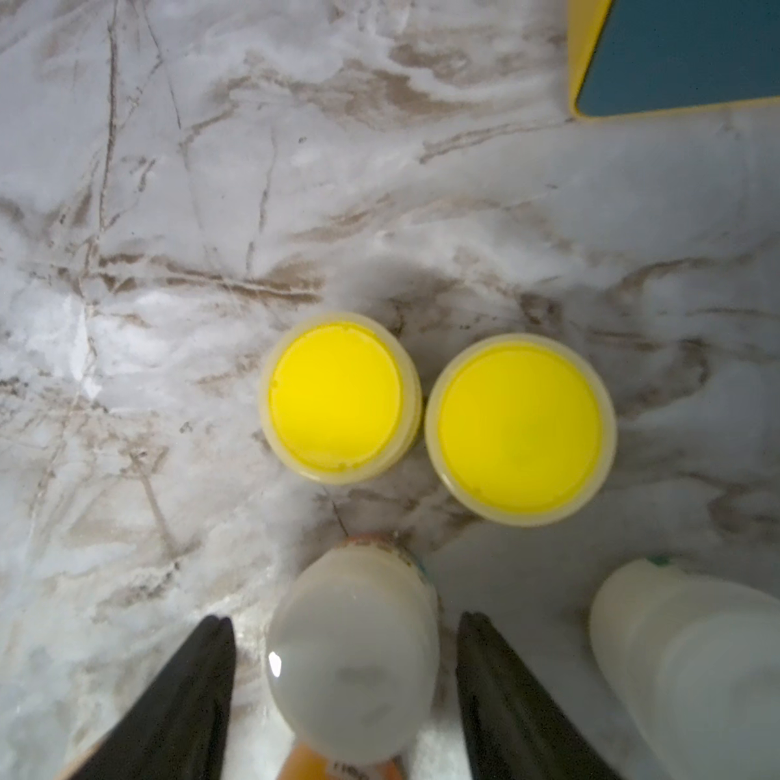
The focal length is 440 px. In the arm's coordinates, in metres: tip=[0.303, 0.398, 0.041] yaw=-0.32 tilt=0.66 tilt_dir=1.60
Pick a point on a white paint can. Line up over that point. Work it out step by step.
White paint can: at (356, 654)
Going straight down, the gripper lands at: (348, 636)
Error right in the picture ≈ 0.004 m
Error up in the picture ≈ 0.001 m
Picture right, in the arm's axes = (cos(yaw), sin(yaw)) = (cos(-0.32), sin(-0.32)) = (0.949, -0.315)
Picture up, in the arm's axes = (-sin(yaw), cos(yaw)) = (0.315, 0.949)
Move = error right * picture right + error up * picture up = 0.004 * (0.949, -0.315) + 0.001 * (0.315, 0.949) = (0.004, 0.000) m
Target = tip + move = (0.303, 0.398) + (0.004, 0.000) = (0.307, 0.398) m
Length of the move = sqrt(0.004^2 + 0.000^2) = 0.004 m
Lined up to begin with (within 0.02 m)? 0.004 < 0.02, so yes
